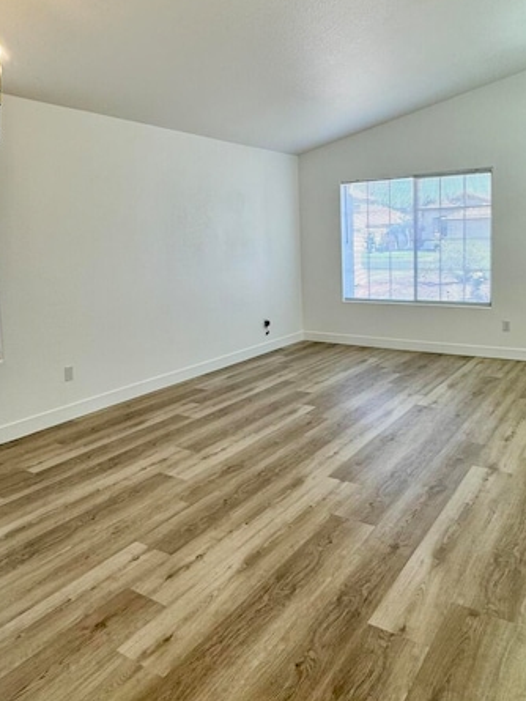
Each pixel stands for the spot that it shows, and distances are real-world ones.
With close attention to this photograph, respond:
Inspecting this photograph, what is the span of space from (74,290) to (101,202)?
78 centimetres

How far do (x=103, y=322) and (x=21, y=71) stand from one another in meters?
1.99

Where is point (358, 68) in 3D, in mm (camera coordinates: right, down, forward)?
(802, -2379, 4027)

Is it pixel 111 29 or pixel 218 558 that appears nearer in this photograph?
pixel 218 558

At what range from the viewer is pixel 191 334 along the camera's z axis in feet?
17.5

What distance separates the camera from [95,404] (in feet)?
14.7

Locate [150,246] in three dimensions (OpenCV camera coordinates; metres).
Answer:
(-1.03, -1.00, 4.74)

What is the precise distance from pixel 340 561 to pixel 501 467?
134 centimetres

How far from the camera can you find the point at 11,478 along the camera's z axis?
331cm

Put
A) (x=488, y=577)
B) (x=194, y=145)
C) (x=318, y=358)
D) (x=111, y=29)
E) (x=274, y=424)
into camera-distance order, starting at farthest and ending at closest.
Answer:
(x=318, y=358) > (x=194, y=145) > (x=274, y=424) > (x=111, y=29) > (x=488, y=577)

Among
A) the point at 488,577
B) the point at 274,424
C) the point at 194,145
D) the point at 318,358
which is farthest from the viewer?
the point at 318,358

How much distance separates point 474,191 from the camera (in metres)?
5.48

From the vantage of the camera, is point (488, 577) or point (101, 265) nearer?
point (488, 577)

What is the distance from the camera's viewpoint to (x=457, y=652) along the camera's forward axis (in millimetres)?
1826

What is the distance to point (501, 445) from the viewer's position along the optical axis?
339cm

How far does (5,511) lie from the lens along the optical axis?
9.60 ft

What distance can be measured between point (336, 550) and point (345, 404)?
80.4 inches

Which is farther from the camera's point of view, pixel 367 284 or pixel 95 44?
pixel 367 284

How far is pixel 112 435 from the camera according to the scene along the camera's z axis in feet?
12.9

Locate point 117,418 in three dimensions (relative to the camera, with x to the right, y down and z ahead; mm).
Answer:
(-1166, 504, 4304)

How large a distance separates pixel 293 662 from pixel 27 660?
2.97ft

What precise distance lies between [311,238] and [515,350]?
2.86m

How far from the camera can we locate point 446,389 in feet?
15.1
